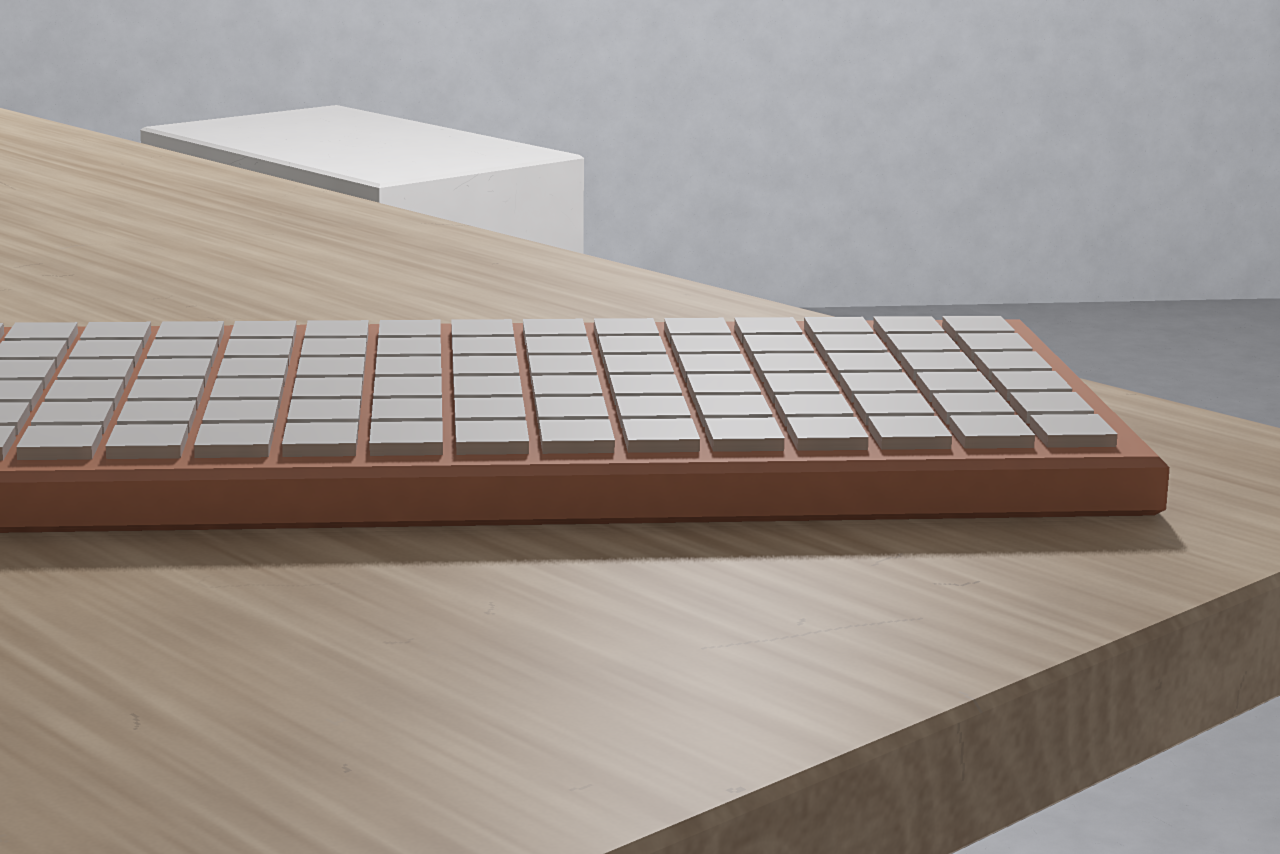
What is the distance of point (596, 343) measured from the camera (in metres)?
0.60

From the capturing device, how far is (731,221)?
12.875 feet

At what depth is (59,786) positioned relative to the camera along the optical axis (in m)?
0.37

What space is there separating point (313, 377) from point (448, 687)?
158 mm

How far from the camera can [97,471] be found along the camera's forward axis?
490mm

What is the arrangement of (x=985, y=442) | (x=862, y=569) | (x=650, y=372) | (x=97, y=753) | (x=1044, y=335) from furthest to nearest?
(x=1044, y=335), (x=650, y=372), (x=985, y=442), (x=862, y=569), (x=97, y=753)

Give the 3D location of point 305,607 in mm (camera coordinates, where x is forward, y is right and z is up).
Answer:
(453, -66, -36)

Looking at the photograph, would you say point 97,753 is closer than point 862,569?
Yes

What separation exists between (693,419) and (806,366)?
4.8 cm

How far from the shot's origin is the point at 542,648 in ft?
1.43

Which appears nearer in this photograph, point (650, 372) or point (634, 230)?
point (650, 372)

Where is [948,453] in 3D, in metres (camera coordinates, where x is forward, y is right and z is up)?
(0.511, 0.069, -0.006)

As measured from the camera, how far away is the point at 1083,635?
0.45 meters

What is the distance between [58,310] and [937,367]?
0.896ft

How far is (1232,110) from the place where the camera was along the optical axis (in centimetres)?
399.5

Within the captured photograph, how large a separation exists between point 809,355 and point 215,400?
149 mm

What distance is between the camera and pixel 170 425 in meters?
0.51

